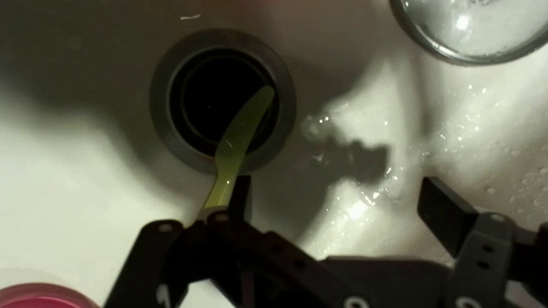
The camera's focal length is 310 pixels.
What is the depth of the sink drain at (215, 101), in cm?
23.7
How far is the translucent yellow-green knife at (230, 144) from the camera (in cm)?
25.5
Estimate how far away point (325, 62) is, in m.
0.24
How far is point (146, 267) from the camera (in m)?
0.09
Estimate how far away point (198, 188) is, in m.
0.26
